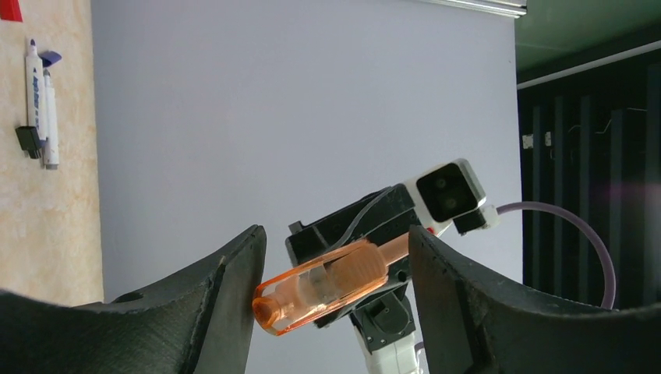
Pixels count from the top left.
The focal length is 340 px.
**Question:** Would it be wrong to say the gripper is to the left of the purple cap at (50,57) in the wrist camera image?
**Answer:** Yes.

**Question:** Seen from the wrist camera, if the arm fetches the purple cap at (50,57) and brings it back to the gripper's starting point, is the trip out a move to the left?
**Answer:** Yes.

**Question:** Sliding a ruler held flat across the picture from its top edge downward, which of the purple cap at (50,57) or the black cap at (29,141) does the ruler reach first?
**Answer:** The purple cap.

